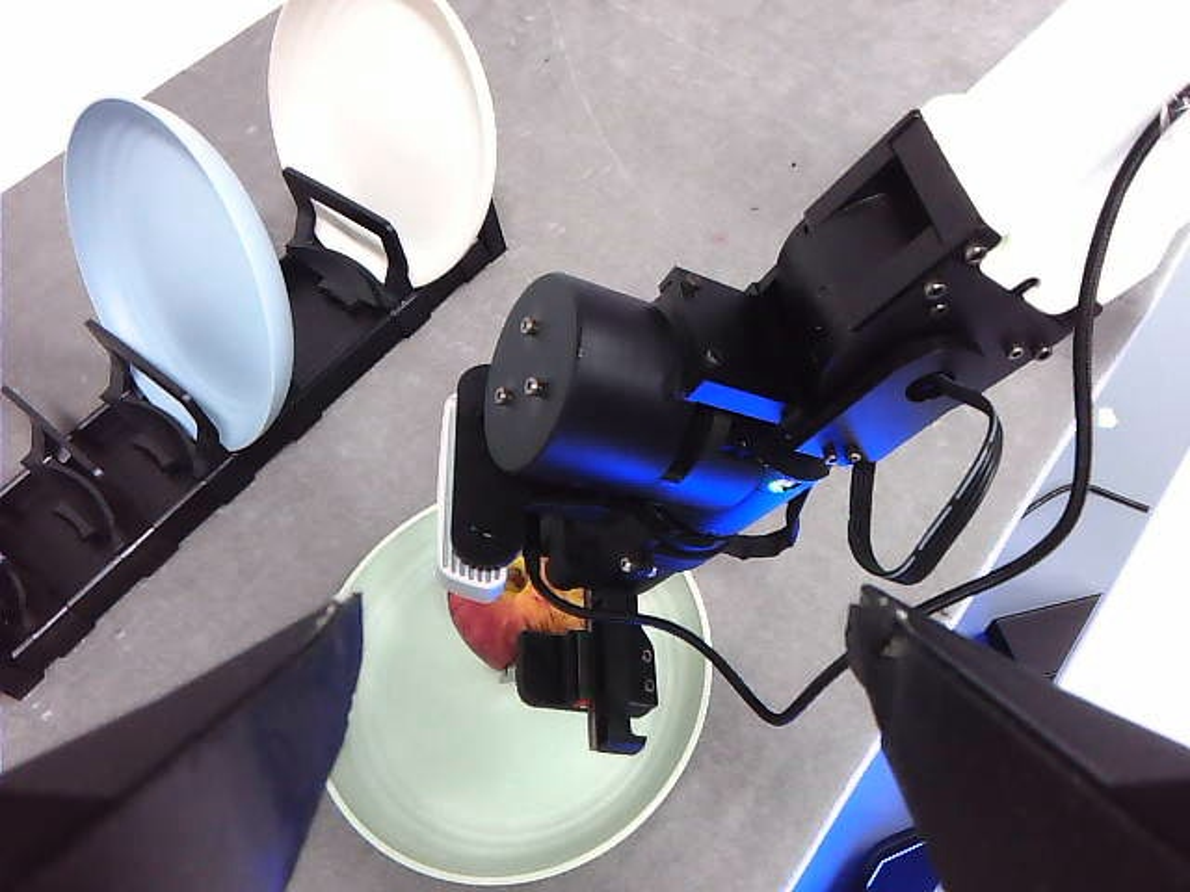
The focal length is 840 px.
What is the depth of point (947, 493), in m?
0.475
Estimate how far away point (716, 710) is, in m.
0.424
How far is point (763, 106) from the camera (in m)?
0.667
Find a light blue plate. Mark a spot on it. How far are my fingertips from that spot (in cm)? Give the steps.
Where the fingertips would meet: at (608, 617), depth ≈ 13.3 cm
Light blue plate: at (177, 288), depth ≈ 50.6 cm
Ahead = object depth - fingertip depth = 50.6 - 13.3 = 37.3 cm
Right of the fingertips ≈ -25.7 cm
Down from the fingertips ≈ -12.1 cm
Distance = sqrt(ahead^2 + right^2 + down^2) = sqrt(37.3^2 + (-25.7)^2 + (-12.1)^2) = 46.9 cm
